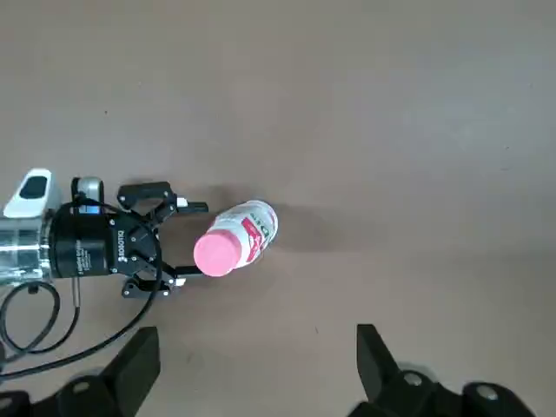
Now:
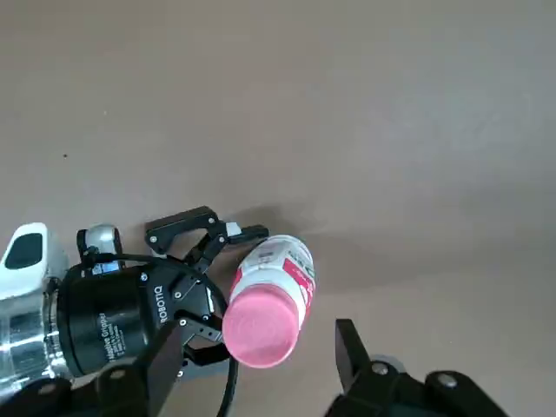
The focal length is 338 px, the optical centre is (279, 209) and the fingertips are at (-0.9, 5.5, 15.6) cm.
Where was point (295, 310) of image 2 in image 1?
[238, 250]
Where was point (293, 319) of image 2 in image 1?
[235, 255]
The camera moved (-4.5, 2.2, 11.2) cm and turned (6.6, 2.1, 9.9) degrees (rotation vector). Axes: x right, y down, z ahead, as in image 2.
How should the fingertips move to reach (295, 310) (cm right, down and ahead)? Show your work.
Match in image 1: (238, 250)
Lens distortion: small
With the camera's turn undone = (238, 250) rotated by (-6.6, -2.1, -9.9) degrees = (236, 298)
Shift in x = 236 - 295 = -59 px
Pixels from centre = 236 - 279 = -43 px
Depth = (focal length * move right - pixels from centre * move ahead) / shift = (338 * (-4.5) - (-43) * 11.2) / (-59) = (-1521 - (-481.6)) / (-59) = -1039.4 / (-59) = 17.6 cm
Right of the camera = (x - centre x) * depth / focal length = (295 - 279) * 17.6 / 338 = 0.8 cm
Down from the camera = (y - centre y) * depth / focal length = (310 - 209) * 17.6 / 338 = 5.3 cm
Offset = (right, down, depth) - fingertips = (0.8, 5.3, 17.6) - (-0.9, 5.5, 15.6) = (1.7, -0.2, 2.0) cm
Between the fingers? no
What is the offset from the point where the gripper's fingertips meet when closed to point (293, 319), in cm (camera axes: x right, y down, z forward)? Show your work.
Match in image 1: (235, 255)
Lens distortion: small
With the camera's turn undone = (235, 255) rotated by (-6.6, -2.1, -9.9) degrees = (233, 304)
Shift in x = 233 - 293 = -60 px
Pixels from centre = 233 - 279 = -46 px
Depth = (focal length * move right - pixels from centre * move ahead) / shift = (338 * (-4.5) - (-46) * 11.2) / (-60) = (-1521 - (-515.2)) / (-60) = -1005.8 / (-60) = 16.8 cm
Right of the camera = (x - centre x) * depth / focal length = (293 - 279) * 16.8 / 338 = 0.7 cm
Down from the camera = (y - centre y) * depth / focal length = (319 - 209) * 16.8 / 338 = 5.5 cm
Offset = (right, down, depth) - fingertips = (0.7, 5.5, 16.8) - (-0.9, 5.5, 15.6) = (1.6, 0.0, 1.2) cm
Between the fingers? maybe
